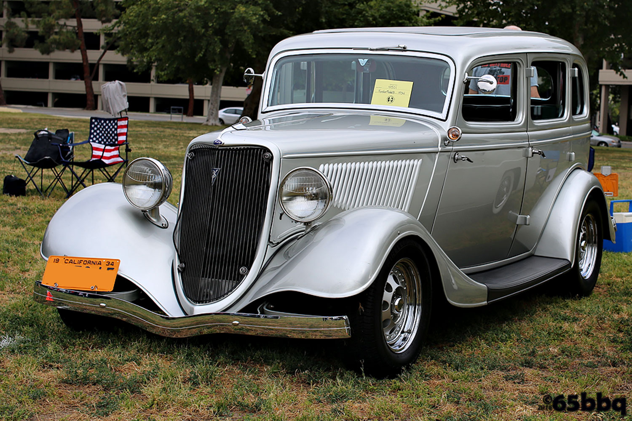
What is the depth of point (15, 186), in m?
9.430
